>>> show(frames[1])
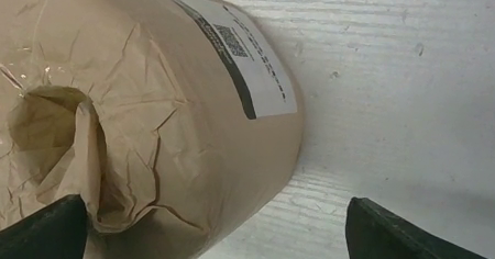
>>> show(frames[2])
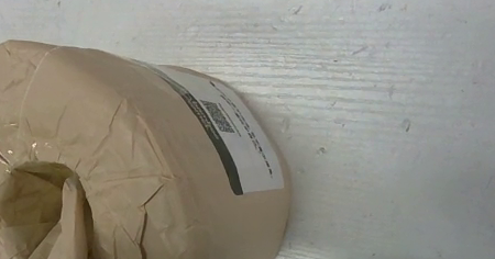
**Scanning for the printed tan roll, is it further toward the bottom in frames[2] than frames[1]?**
yes

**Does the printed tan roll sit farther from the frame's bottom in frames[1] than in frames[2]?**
yes

